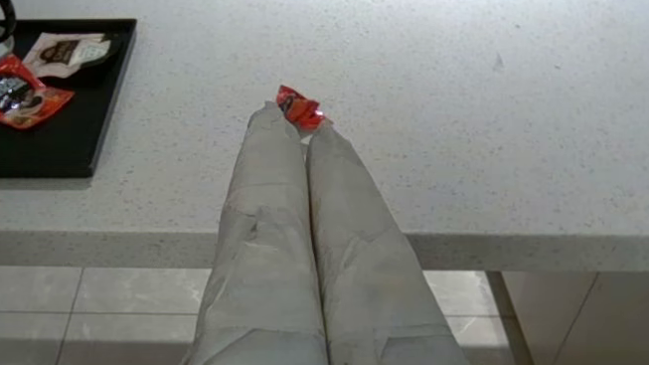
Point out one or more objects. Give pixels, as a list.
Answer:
- counter sachet (298, 107)

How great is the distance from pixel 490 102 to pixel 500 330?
1.000m

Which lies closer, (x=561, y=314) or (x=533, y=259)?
(x=533, y=259)

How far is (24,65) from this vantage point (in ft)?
1.805

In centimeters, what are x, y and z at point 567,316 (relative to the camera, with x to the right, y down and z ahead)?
(44.3, 24.8, 123.4)

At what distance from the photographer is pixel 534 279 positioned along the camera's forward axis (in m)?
1.365

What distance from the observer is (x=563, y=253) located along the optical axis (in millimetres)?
487

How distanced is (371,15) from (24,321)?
108.5 cm

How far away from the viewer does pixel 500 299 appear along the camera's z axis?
154.4cm

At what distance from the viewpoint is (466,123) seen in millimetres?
569

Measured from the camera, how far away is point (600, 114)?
0.596 meters

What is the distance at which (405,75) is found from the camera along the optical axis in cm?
62.4

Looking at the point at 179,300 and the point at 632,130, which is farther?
the point at 179,300

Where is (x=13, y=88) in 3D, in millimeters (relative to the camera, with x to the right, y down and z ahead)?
(-275, -84, 537)

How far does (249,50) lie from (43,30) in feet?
0.713

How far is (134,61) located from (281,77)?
0.147 metres

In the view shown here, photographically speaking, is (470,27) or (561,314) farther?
(561,314)

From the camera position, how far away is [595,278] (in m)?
1.144
